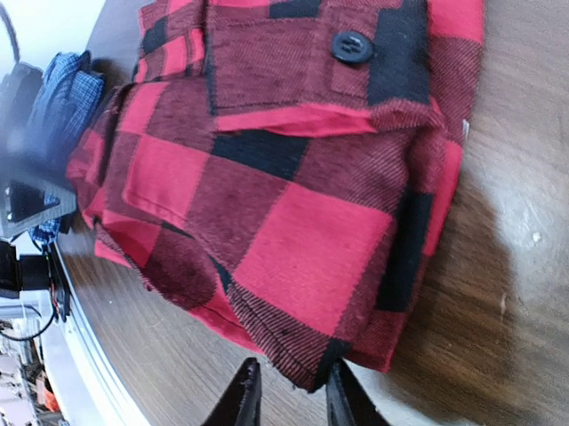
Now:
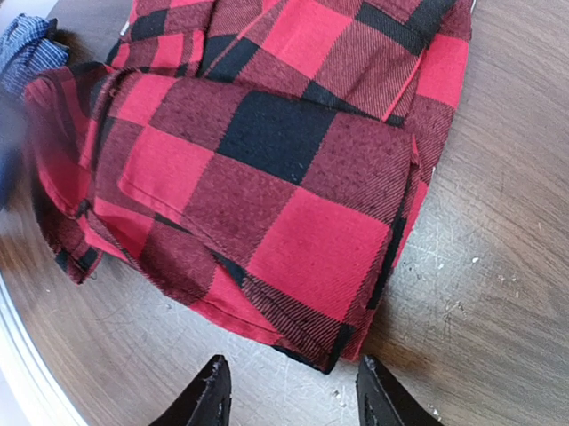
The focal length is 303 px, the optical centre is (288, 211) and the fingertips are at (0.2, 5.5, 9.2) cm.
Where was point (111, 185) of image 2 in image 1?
[118, 197]
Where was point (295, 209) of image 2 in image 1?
[284, 207]
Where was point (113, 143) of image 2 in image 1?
[117, 155]
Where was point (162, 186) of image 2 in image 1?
[165, 193]
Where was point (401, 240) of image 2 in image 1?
[430, 223]
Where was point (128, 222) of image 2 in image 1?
[136, 231]
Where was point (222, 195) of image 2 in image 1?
[219, 198]
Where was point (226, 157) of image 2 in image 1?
[221, 158]
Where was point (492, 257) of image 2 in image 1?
[560, 233]
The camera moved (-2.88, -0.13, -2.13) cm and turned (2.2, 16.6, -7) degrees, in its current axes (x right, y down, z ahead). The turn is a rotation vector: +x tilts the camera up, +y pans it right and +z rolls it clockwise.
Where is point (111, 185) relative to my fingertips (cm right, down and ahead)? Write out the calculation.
In image 1: (118, 197)
Lens distortion: large, but it mostly cancels out here
Corrected for the turn = (118, 197) rotated by (-2.2, -16.6, 7) degrees = (-20, 175)
Shift in x = -20 - 111 = -131 px
Pixels from centre = -20 - 288 = -308 px
Depth = (focal length * move right - pixels from centre * move ahead) / shift = (303 * (-2.88) - (-308) * (-2.13)) / (-131) = (-872.64 - 656.04) / (-131) = -1528.68 / (-131) = 11.7 cm
Right of the camera ≈ -7.8 cm
Down from the camera ≈ -1.1 cm
From the fingertips = (right, down, depth) - fingertips = (-7.8, -1.1, 11.7) - (0.2, 5.5, 9.2) = (-8.0, -6.6, 2.5) cm
Between the fingers? no
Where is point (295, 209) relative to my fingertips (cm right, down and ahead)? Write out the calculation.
In image 1: (284, 207)
Lens distortion: small
Corrected for the turn = (284, 207) rotated by (-2.2, -16.6, 7) degrees = (193, 213)
Shift in x = 193 - 295 = -102 px
Pixels from centre = 193 - 288 = -95 px
Depth = (focal length * move right - pixels from centre * move ahead) / shift = (303 * (-2.88) - (-95) * (-2.13)) / (-102) = (-872.64 - 202.35) / (-102) = -1074.99 / (-102) = 10.5 cm
Right of the camera = (x - centre x) * depth / focal length = (295 - 288) * 10.5 / 303 = 0.2 cm
Down from the camera = (y - centre y) * depth / focal length = (209 - 211) * 10.5 / 303 = -0.1 cm
From the fingertips = (right, down, depth) - fingertips = (0.2, -0.1, 10.5) - (0.2, 5.5, 9.2) = (0.0, -5.6, 1.3) cm
Between the fingers? no
